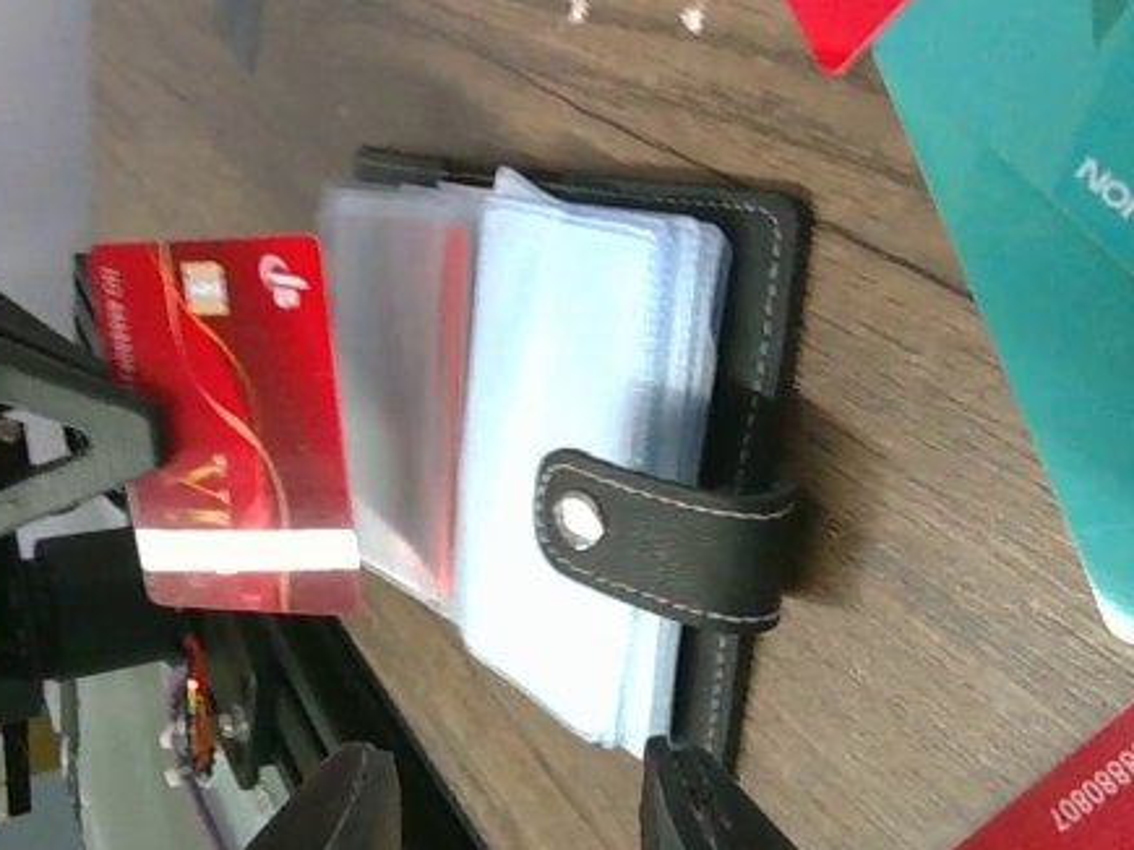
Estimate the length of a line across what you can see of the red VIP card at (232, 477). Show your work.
Real span ≈ 8.4 cm
Endpoints: (203, 243), (249, 608)
Span in the image = √((249 - 203)² + (608 - 243)²) = 368 px
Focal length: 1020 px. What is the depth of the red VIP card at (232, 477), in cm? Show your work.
Distance = focal length · real span / span in the image = 1020 · 8.4 / 368 = 23.3 cm
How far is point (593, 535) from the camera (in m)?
0.16
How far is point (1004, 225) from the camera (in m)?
0.12
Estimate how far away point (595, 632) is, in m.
0.19
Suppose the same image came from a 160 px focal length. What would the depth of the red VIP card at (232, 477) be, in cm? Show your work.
Distance = focal length · real span / span in the image = 160 · 8.4 / 368 = 3.7 cm
